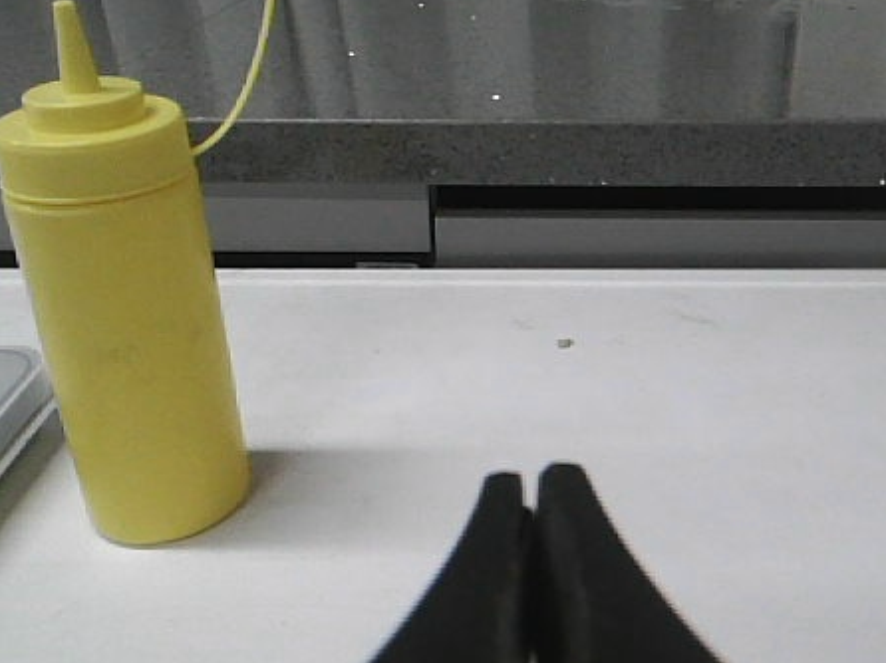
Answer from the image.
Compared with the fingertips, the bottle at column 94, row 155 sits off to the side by 5.6 in to the left.
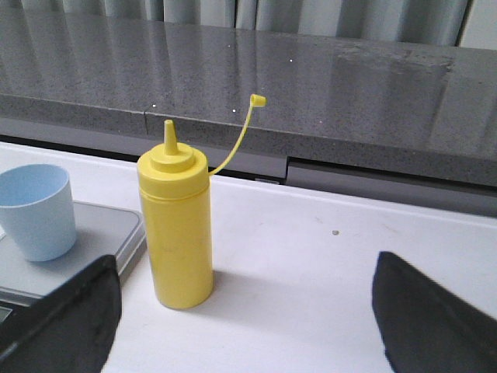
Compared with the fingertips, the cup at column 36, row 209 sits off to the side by 7.6 in to the left.
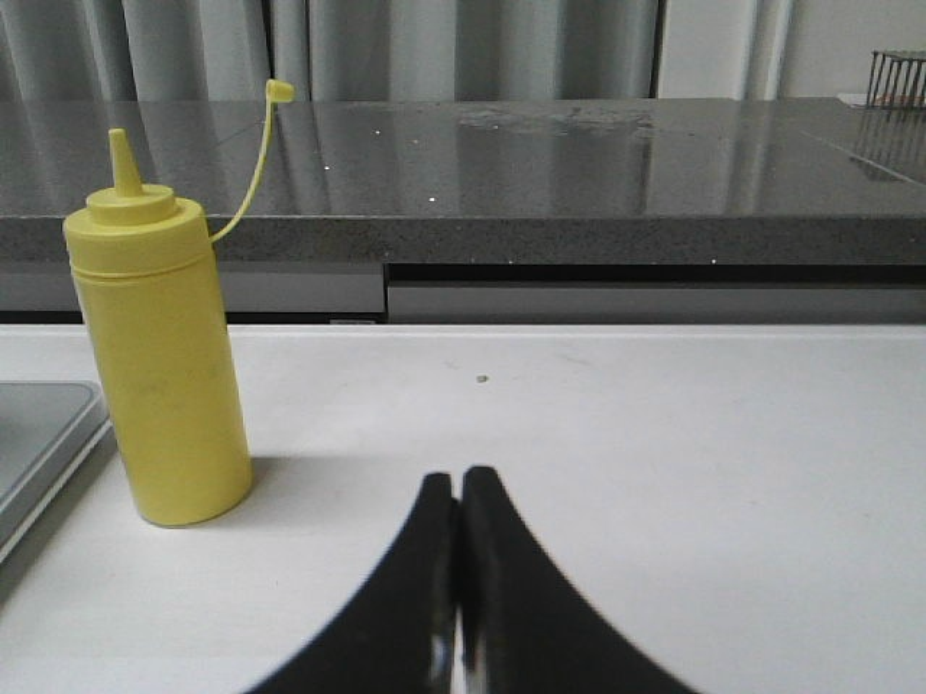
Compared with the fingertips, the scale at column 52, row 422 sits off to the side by 9.2 in to the left.
